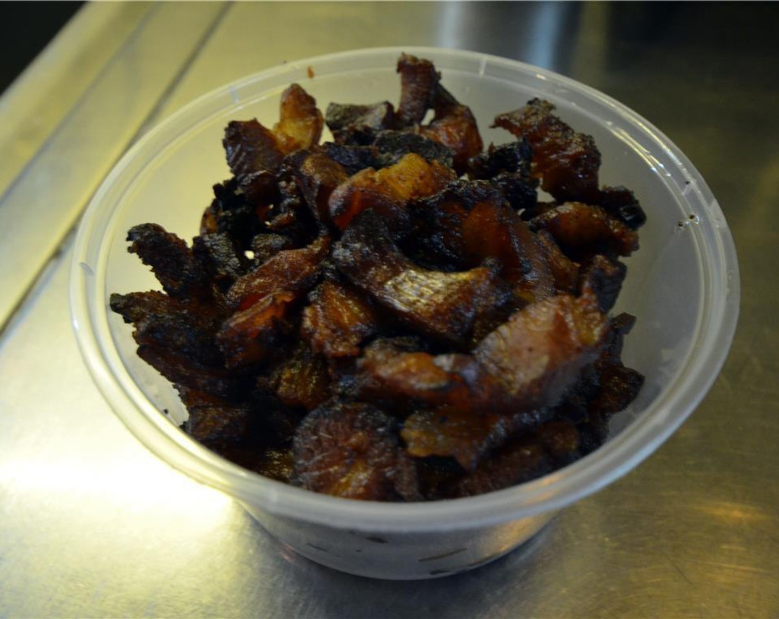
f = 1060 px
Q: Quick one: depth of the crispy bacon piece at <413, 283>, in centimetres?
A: Approx. 18.0 cm.
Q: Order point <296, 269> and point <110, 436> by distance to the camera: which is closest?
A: Point <296, 269>.
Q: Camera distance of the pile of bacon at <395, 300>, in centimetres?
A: Approx. 17.8 cm.
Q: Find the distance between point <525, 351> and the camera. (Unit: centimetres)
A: Approx. 16.2 cm.
